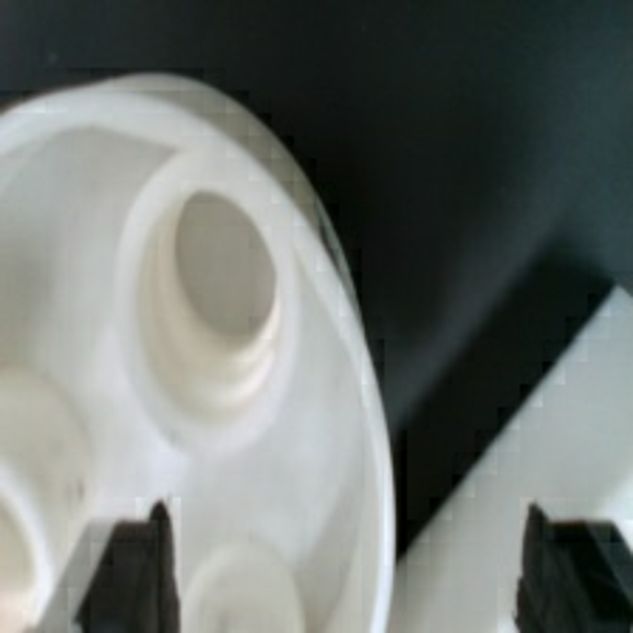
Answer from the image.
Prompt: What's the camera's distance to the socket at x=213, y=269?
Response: ~10.0 cm

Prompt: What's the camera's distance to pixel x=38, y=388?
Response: ~10.1 cm

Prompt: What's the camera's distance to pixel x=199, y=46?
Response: ~9.7 cm

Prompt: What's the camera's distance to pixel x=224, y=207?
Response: ~9.8 cm

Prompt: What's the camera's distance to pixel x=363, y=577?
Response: ~10.1 cm

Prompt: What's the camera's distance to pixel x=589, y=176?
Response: ~10.7 cm

